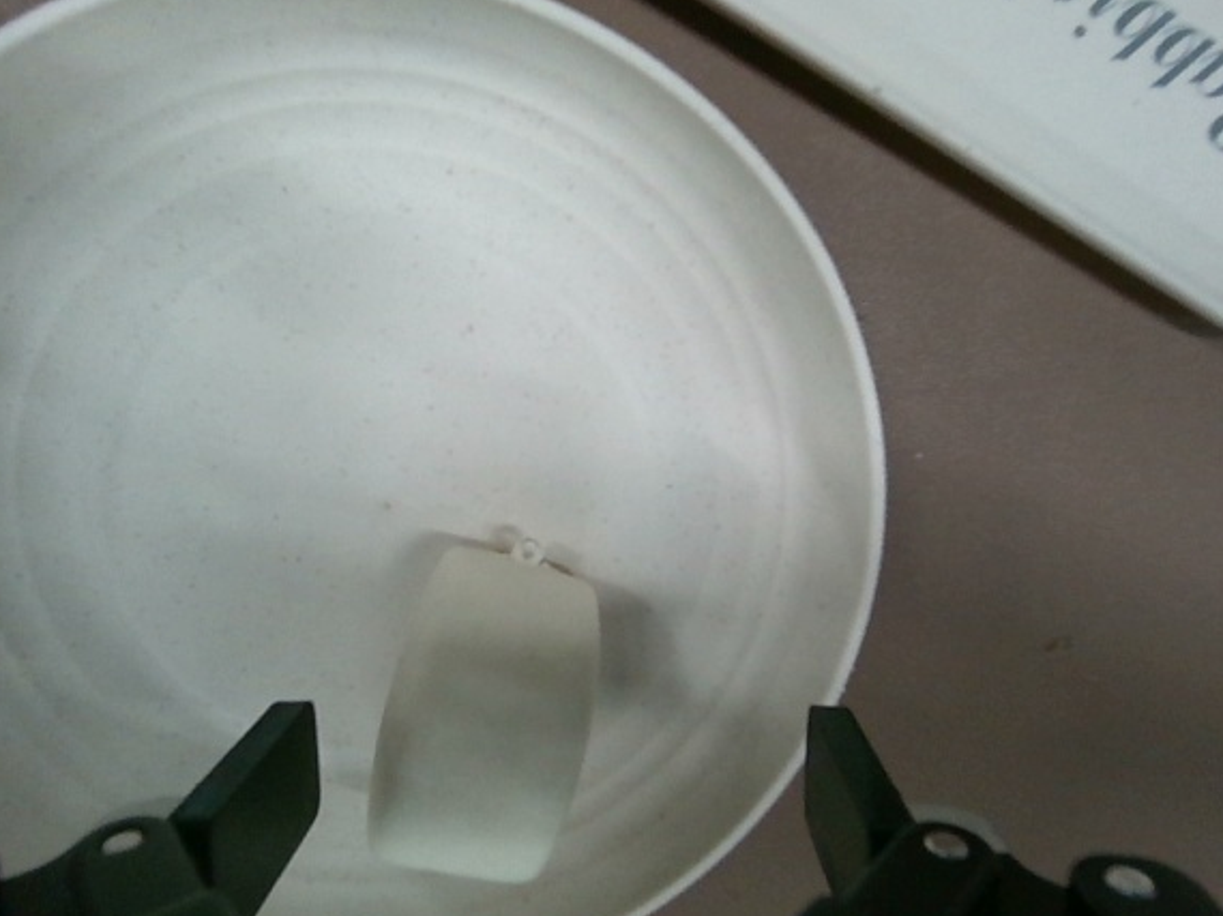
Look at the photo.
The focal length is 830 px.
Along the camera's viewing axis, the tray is 17.6 cm out.
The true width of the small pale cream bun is 3.7 cm.
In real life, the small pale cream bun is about 6.5 cm long.
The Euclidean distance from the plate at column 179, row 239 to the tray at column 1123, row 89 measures 19.7 cm.
